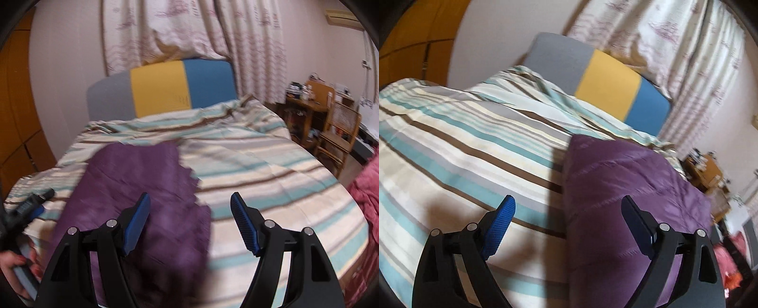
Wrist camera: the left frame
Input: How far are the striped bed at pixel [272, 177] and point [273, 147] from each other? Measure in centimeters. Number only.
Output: 16.0
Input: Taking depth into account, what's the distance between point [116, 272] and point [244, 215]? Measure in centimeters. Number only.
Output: 7.8
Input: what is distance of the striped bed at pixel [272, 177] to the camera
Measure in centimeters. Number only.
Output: 33.4
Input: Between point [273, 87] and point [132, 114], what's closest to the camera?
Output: point [132, 114]
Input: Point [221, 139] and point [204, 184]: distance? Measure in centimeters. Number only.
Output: 18.8
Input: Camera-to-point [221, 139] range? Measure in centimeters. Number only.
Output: 47.1
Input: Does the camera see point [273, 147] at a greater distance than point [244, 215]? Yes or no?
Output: yes
